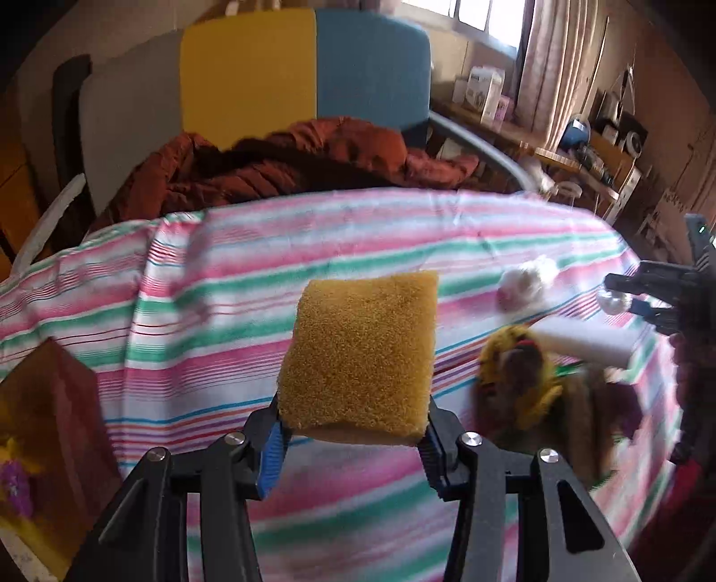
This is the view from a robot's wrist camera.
* **true distance point <361, 301> to point <339, 201> (inches):** 9
* **direct distance the cloth at <201, 286>–point <242, 200> (inches):** 8
* **measured distance point <301, 516> to point <243, 350> (inches):** 4
* **the cloth at <201, 286> z-depth (inches):** 8
